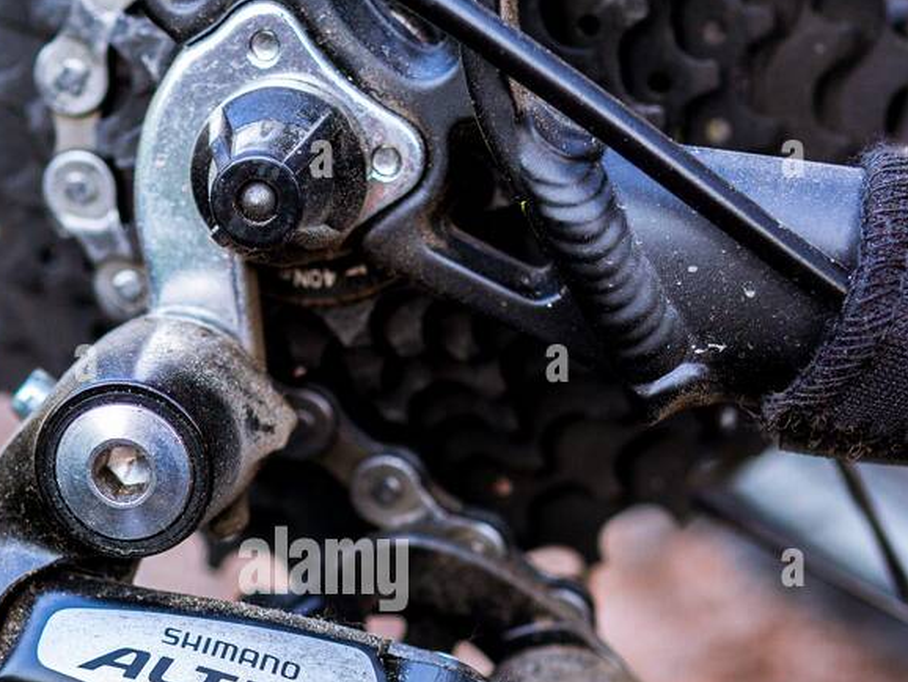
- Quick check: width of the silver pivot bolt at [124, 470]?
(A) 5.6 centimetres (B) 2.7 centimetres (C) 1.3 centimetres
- (C)
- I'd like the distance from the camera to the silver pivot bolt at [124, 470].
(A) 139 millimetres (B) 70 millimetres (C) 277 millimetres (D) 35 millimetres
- (C)
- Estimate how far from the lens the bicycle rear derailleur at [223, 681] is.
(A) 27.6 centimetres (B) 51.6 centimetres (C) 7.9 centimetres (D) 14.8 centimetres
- (A)
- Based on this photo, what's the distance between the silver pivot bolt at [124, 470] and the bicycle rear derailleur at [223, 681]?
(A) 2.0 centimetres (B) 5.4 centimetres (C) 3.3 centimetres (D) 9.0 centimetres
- (A)
